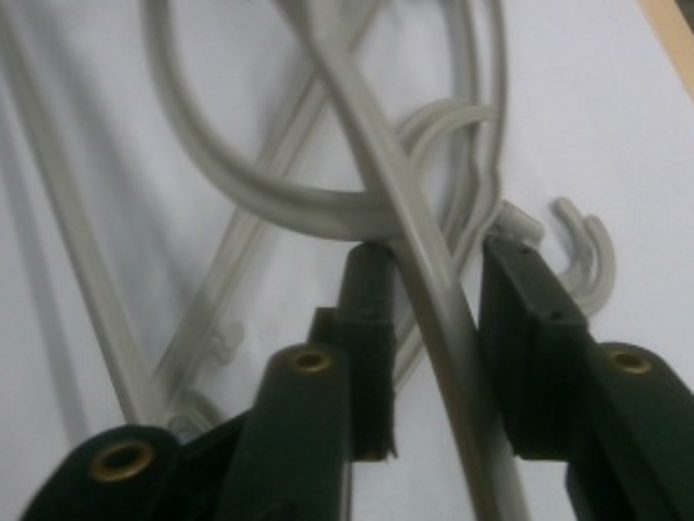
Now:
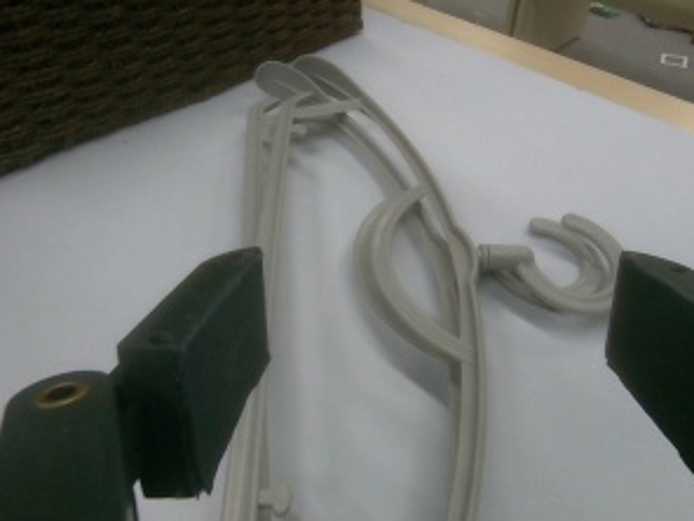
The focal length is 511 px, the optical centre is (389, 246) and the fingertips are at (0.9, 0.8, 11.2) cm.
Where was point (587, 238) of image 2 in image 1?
[594, 245]
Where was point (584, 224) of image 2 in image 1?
[601, 233]
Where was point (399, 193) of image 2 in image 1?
[467, 101]
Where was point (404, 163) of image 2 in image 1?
[489, 70]
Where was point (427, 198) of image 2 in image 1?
[488, 124]
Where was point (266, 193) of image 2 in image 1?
[350, 23]
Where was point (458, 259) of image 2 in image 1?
[481, 200]
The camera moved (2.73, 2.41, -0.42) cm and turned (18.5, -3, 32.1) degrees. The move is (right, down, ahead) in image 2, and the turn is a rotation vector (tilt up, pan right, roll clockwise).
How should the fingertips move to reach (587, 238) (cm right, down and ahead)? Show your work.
In image 1: (594, 245)
Lens distortion: small
Without the rotation = (594, 245) rotated by (-18.5, 3, -32.1) degrees = (641, 284)
Parallax in x = 641 − 587 = 54 px
Pixels from centre = 641 − 389 = 252 px
Depth = (focal length × move right − pixels from centre × move ahead) ÷ parallax = (511 × 2.73 − 252 × (-0.42)) ÷ 54 = (1395.03 − (-105.84)) ÷ 54 = 1500.87 ÷ 54 = 27.8 cm
Right of the camera = (x − centre x) × depth ÷ focal length = (587 − 389) × 27.8 ÷ 511 = 10.8 cm
Down from the camera = (y − centre y) × depth ÷ focal length = (238 − 246) × 27.8 ÷ 511 = -0.4 cm
Offset = (right, down, depth) − fingertips = (10.8, -0.4, 27.8) − (0.9, 0.8, 11.2) = (9.9, -1.2, 16.6) cm
Would closing now pinch that exact spot? no
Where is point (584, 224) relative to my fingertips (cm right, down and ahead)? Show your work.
In image 1: (601, 233)
Lens distortion: small
Without the rotation = (601, 233) rotated by (-18.5, 3, -32.1) degrees = (638, 270)
Parallax in x = 638 − 584 = 54 px
Pixels from centre = 638 − 389 = 249 px
Depth = (focal length × move right − pixels from centre × move ahead) ÷ parallax = (511 × 2.73 − 249 × (-0.42)) ÷ 54 = (1395.03 − (-104.58)) ÷ 54 = 1499.61 ÷ 54 = 27.8 cm
Right of the camera = (x − centre x) × depth ÷ focal length = (584 − 389) × 27.8 ÷ 511 = 10.6 cm
Down from the camera = (y − centre y) × depth ÷ focal length = (224 − 246) × 27.8 ÷ 511 = -1.2 cm
Offset = (right, down, depth) − fingertips = (10.6, -1.2, 27.8) − (0.9, 0.8, 11.2) = (9.7, -2.0, 16.6) cm
Would closing now pinch that exact spot? no
